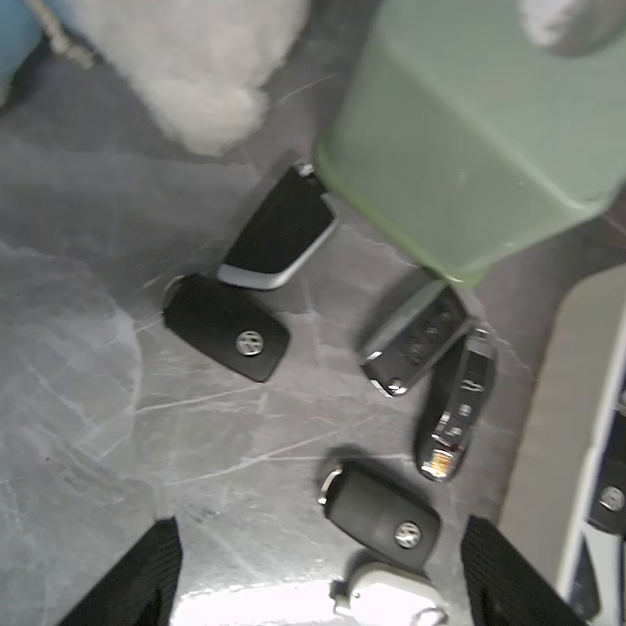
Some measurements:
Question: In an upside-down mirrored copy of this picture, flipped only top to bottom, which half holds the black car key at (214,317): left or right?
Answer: left

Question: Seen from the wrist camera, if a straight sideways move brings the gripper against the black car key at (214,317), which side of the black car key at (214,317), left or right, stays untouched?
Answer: left

